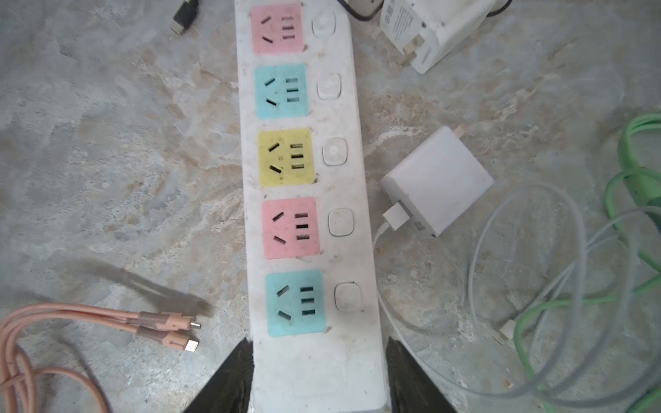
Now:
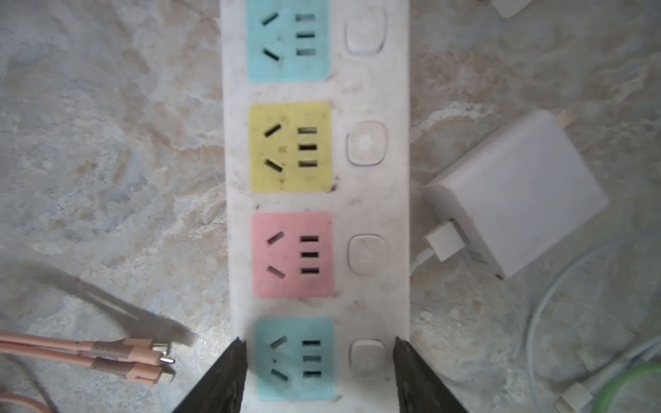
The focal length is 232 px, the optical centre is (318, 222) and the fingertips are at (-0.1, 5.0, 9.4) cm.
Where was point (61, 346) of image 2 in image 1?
[115, 314]
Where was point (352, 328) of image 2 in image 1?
[334, 275]
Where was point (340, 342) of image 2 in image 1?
[327, 286]
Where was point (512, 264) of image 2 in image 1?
[439, 224]
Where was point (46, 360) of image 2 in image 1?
[94, 337]
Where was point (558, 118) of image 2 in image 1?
[456, 131]
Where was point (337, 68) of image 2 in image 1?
[313, 108]
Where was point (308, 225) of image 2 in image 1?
[300, 206]
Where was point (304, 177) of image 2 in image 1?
[296, 175]
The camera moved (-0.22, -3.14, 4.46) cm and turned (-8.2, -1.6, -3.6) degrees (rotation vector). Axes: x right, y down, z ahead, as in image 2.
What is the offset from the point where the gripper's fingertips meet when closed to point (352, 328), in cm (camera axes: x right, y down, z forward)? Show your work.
Same point in image 1: (334, 275)
Lens distortion: small
Corrected for the turn = (334, 275) rotated by (8.2, 1.6, 3.6) degrees = (338, 242)
Parallax in y = 242 - 328 = -86 px
Pixels from centre = 242 - 222 = 20 px
Depth = (focal length * move down - pixels from centre * move ahead) / parallax = (232 * (-3.14) - 20 * 4.46) / (-86) = (-728.48 - 89.2) / (-86) = -817.68 / (-86) = 9.5 cm
Right of the camera: about 1.4 cm
Down from the camera: about 4.0 cm
Offset = (right, down, depth) - fingertips = (1.4, 4.0, 9.5) - (-0.1, 5.0, 9.4) = (1.5, -1.0, 0.1) cm
Is that point where the fingertips would close? yes
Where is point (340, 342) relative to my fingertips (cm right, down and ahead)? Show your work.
Same point in image 1: (327, 286)
Lens distortion: small
Corrected for the turn = (327, 286) rotated by (8.2, 1.6, 3.6) degrees = (330, 252)
Parallax in y = 252 - 342 = -90 px
Pixels from centre = 252 - 222 = 30 px
Depth = (focal length * move down - pixels from centre * move ahead) / parallax = (232 * (-3.14) - 30 * 4.46) / (-90) = (-728.48 - 133.8) / (-90) = -862.28 / (-90) = 9.6 cm
Right of the camera: about 0.9 cm
Down from the camera: about 4.6 cm
Offset = (right, down, depth) - fingertips = (0.9, 4.6, 9.6) - (-0.1, 5.0, 9.4) = (1.0, -0.4, 0.2) cm
Is that point where the fingertips would close? yes
